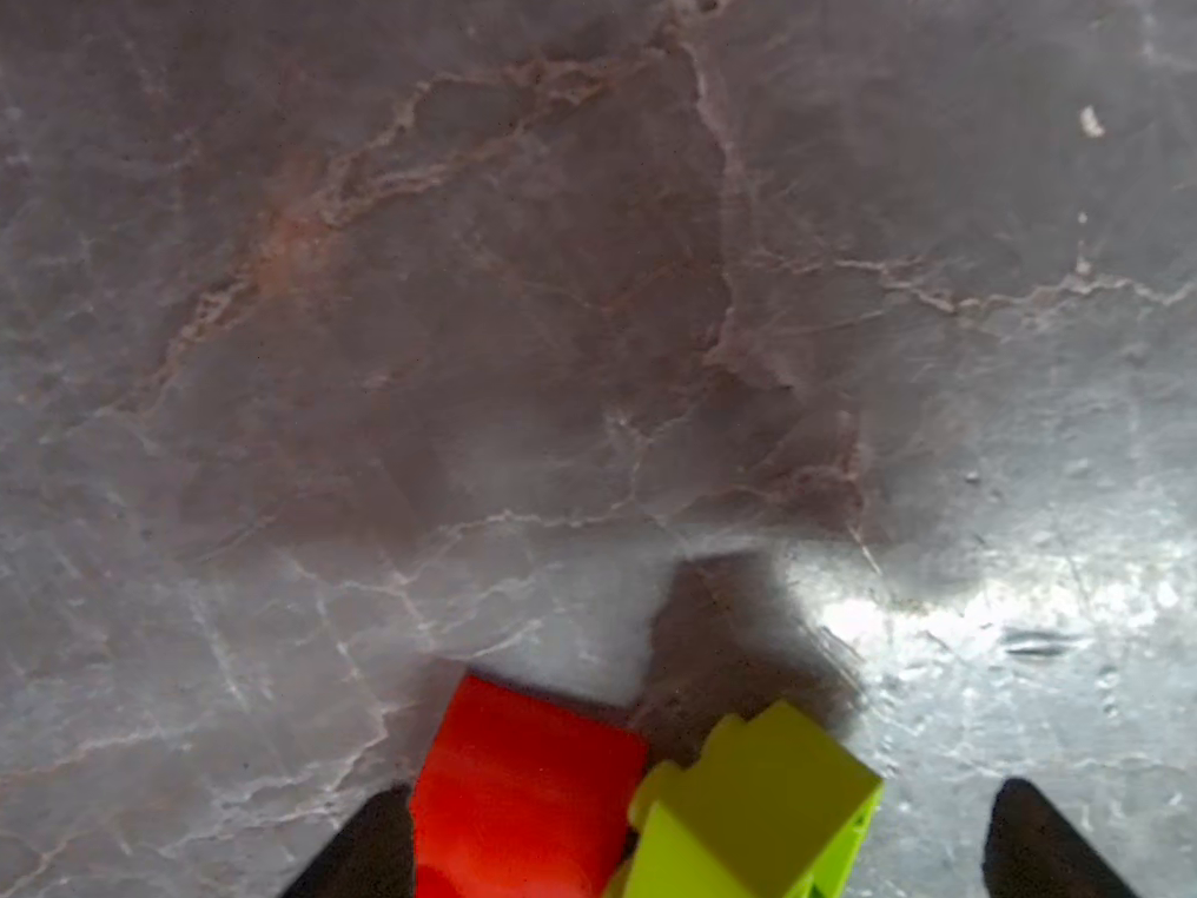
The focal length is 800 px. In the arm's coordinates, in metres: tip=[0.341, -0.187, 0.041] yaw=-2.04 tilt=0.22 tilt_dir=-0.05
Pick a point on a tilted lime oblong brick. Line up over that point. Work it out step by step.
Tilted lime oblong brick: at (741, 851)
Spot straight below the gripper: (700, 783)
Offset right in the picture ≈ 0.005 m
Offset up in the picture ≈ -0.006 m
Picture right, in the arm's axes = (cos(yaw), sin(yaw)) = (cos(-2.04), sin(-2.04)) = (-0.452, -0.892)
Picture up, in the arm's axes = (-sin(yaw), cos(yaw)) = (0.892, -0.452)
Move = offset right × picture right + offset up × picture up = 0.005 × (-0.452, -0.892) + (-0.006) × (0.892, -0.452) = (-0.008, -0.002) m
New position = tip + move = (0.341, -0.187) + (-0.008, -0.002) = (0.333, -0.189) m
Length of the move = √((-0.008)² + (-0.002)²) = 0.008 m
Already lined up (within 0.02 m)? 0.008 < 0.02, so yes
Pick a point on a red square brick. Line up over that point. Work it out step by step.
Red square brick: at (515, 814)
Spot straight below the gripper: (700, 783)
Offset right in the picture ≈ -0.028 m
Offset up in the picture ≈ -0.015 m
Picture right, in the arm's axes = (cos(yaw), sin(yaw)) = (cos(-2.04), sin(-2.04)) = (-0.452, -0.892)
Picture up, in the arm's axes = (-sin(yaw), cos(yaw)) = (0.892, -0.452)
Move = offset right × picture right + offset up × picture up = -0.028 × (-0.452, -0.892) + (-0.015) × (0.892, -0.452) = (-0.001, 0.032) m
New position = tip + move = (0.341, -0.187) + (-0.001, 0.032) = (0.340, -0.155) m
Length of the move = √((-0.001)² + 0.032²) = 0.032 m
Already lined up (within 0.02 m)? 0.032 ≥ 0.02, so no
